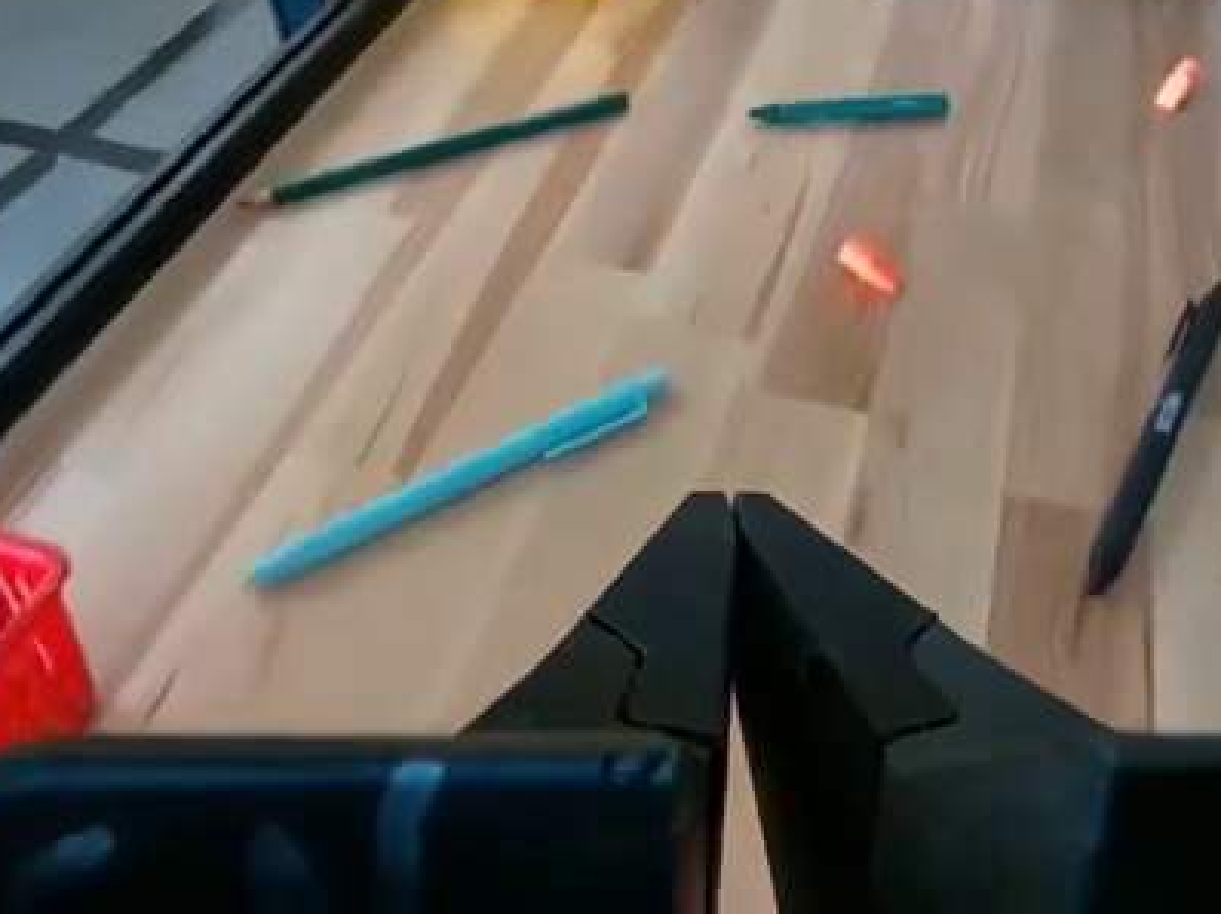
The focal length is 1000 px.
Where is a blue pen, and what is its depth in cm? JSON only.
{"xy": [608, 412], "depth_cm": 32.8}
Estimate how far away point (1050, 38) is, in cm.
48.1
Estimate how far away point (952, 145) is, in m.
0.427
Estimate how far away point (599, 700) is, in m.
0.062
